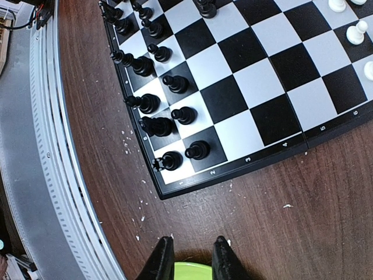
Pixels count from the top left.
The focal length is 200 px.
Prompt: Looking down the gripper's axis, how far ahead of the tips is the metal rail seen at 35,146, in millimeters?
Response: Counting only the direction the gripper points, the metal rail seen at 35,146 is ahead of the jaw tips by 224 mm.

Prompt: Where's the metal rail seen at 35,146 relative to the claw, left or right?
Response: To grasp the metal rail seen at 35,146, the jaws have to slide left.

